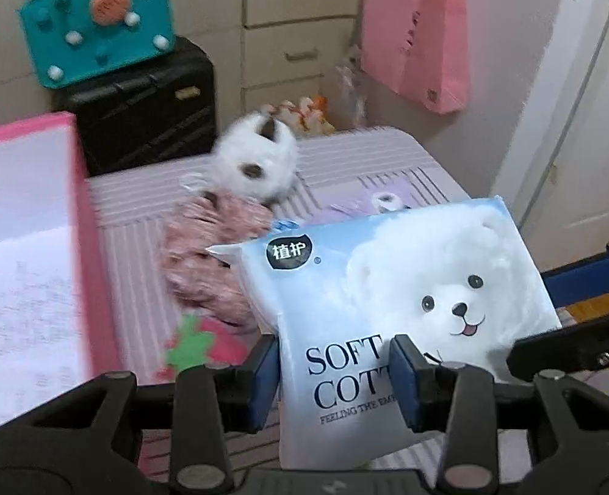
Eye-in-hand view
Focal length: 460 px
Please verify whether the lens is less than 18 cm from the spot at <232, 401>.
A) Yes
B) No

A

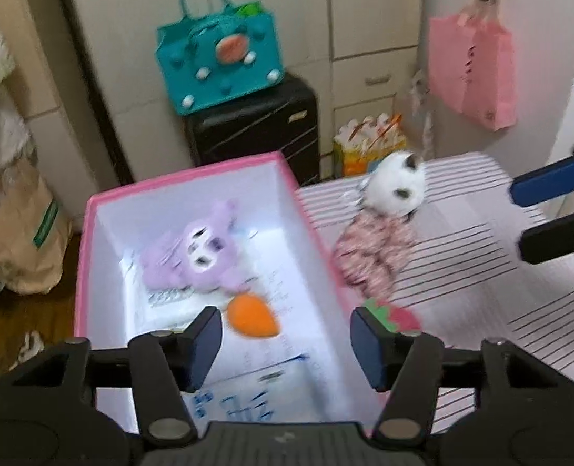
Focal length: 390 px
Please verify whether the lens is less than 300 cm from the spot at <474, 130>.
A) No
B) Yes

B

